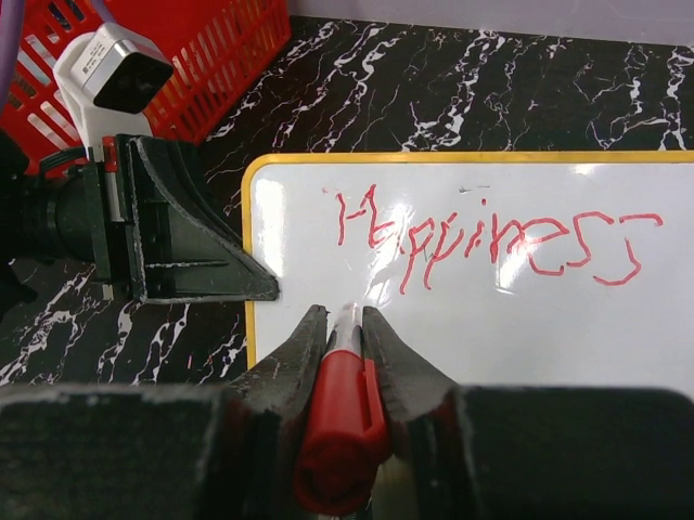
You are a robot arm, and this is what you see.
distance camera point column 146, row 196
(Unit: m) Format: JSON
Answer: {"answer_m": 0.249}
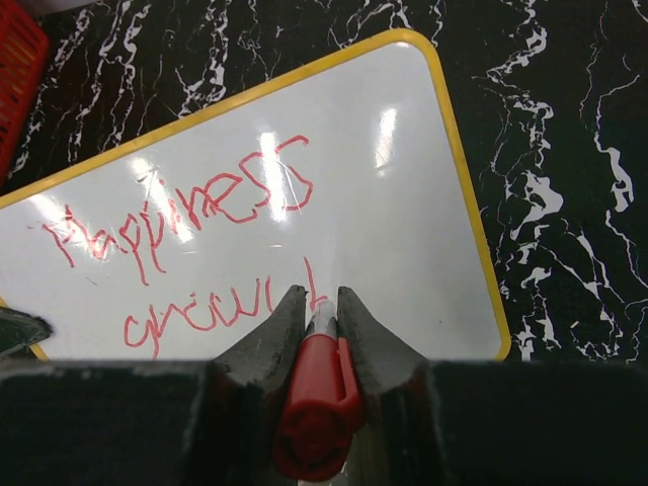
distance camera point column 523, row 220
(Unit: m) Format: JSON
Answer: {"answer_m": 0.298}
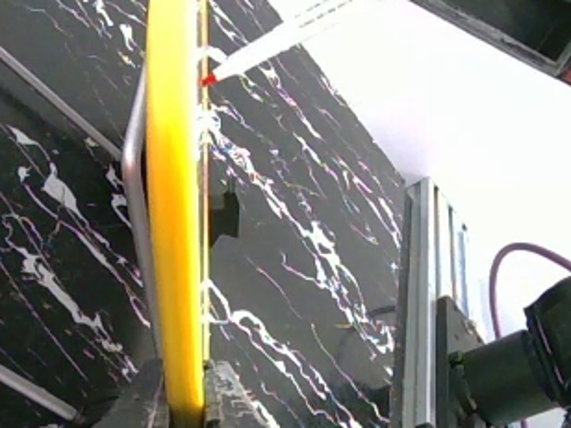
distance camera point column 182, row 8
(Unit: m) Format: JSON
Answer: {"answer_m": 0.094}
